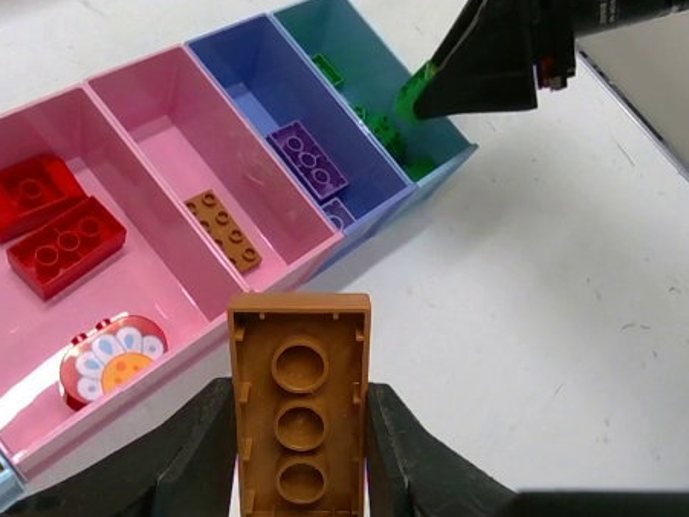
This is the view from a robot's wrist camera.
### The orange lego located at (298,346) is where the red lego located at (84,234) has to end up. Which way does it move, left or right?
Right

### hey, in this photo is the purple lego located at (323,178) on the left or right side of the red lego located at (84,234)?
Right

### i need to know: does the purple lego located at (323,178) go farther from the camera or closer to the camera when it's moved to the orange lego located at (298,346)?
Closer

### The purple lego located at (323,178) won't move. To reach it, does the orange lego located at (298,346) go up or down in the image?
Up

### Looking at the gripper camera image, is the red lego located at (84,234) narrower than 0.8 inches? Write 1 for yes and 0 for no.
0

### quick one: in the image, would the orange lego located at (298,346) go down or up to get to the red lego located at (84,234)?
Up

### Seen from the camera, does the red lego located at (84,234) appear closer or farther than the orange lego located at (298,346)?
Farther

